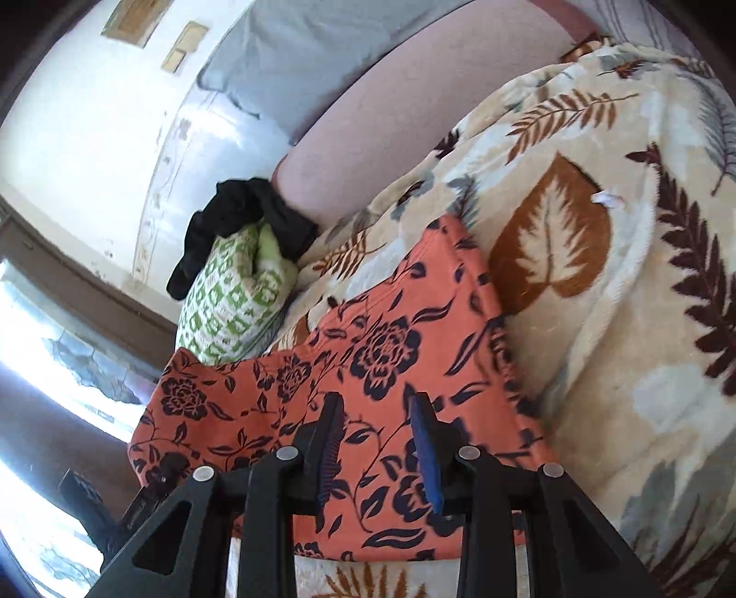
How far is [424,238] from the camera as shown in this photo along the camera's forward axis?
0.257 metres

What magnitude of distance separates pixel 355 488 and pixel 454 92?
508mm

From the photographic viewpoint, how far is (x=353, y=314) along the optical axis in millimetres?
316

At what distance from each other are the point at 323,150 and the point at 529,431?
1.651 ft

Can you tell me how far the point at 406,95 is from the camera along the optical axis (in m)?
0.333

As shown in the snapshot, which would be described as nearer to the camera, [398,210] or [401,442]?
[401,442]

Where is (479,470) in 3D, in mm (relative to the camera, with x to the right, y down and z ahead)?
(30, 41, 68)

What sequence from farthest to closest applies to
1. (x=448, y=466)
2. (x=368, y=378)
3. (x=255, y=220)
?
(x=255, y=220) > (x=368, y=378) > (x=448, y=466)

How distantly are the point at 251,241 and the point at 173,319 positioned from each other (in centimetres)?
86.1

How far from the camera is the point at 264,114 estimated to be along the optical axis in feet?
1.499

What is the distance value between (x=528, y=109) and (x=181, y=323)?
31.41 inches

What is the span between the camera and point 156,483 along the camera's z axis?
0.175 metres

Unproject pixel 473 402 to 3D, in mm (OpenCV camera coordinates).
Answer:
(55, 43, 145)

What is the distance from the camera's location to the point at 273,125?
47.7cm

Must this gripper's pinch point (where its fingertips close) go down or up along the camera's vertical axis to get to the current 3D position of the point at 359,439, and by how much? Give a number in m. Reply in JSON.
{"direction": "down", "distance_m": 0.055}

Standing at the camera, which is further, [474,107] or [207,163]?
[207,163]

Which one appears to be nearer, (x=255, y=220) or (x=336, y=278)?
(x=336, y=278)

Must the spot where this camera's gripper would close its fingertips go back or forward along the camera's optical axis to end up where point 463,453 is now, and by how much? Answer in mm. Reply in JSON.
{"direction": "back", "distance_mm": 54}

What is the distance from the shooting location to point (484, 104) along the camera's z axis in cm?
29.8

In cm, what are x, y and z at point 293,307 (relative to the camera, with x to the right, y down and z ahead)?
(-15.1, -3.3, 52.4)

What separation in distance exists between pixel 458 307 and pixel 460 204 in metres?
0.157

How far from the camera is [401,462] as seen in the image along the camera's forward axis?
0.172m

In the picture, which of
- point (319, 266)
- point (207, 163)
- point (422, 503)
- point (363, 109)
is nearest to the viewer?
point (422, 503)

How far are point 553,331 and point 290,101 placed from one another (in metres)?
0.611

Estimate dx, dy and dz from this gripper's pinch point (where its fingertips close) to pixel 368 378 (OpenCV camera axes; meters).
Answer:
(-0.005, 0.010, 0.111)

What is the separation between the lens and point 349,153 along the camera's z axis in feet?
1.342

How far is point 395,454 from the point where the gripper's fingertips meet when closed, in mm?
75
